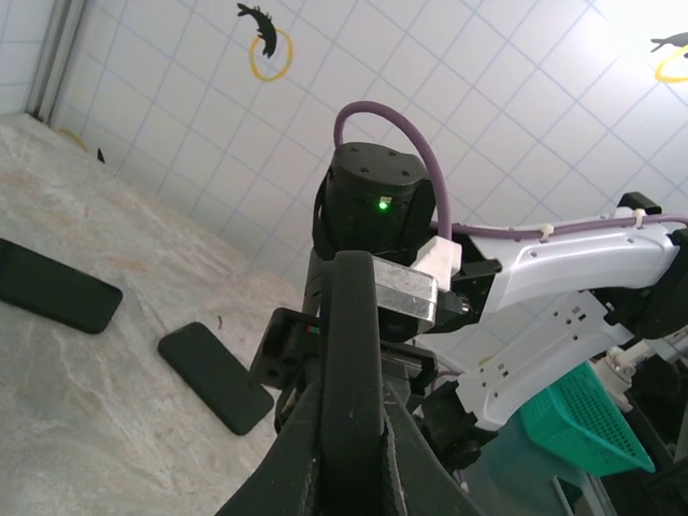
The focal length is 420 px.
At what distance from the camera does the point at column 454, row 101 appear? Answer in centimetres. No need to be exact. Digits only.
67
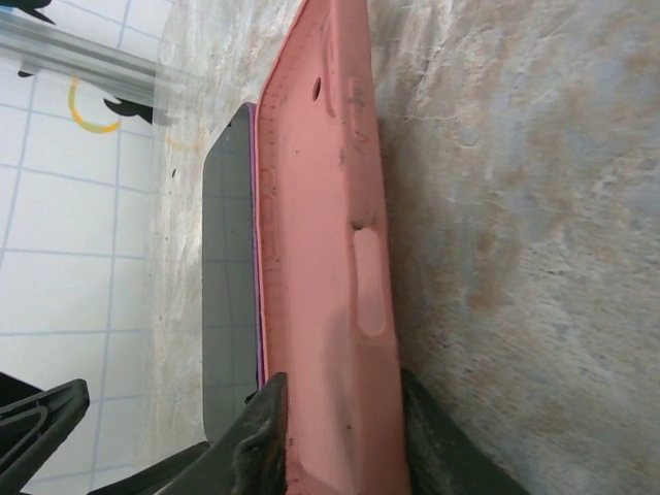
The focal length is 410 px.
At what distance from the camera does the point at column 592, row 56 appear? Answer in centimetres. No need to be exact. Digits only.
7
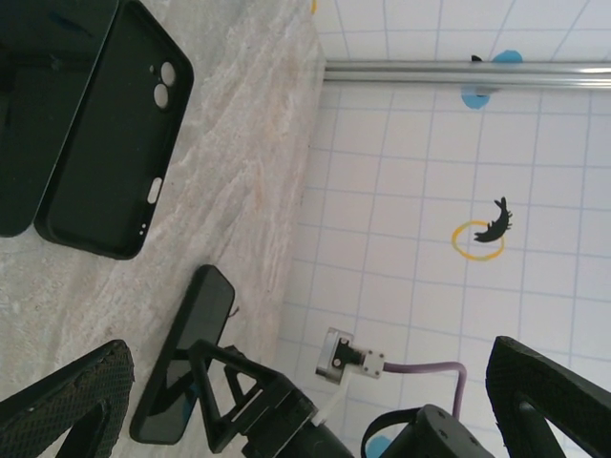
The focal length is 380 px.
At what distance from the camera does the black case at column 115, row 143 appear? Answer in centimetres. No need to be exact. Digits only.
23
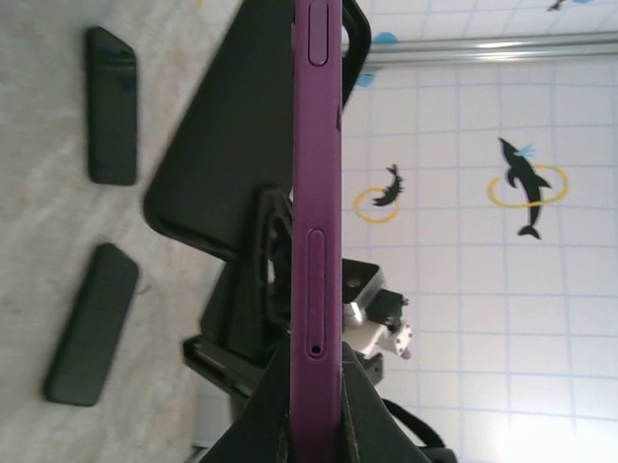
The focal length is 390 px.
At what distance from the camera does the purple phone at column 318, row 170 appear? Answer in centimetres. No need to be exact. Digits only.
7
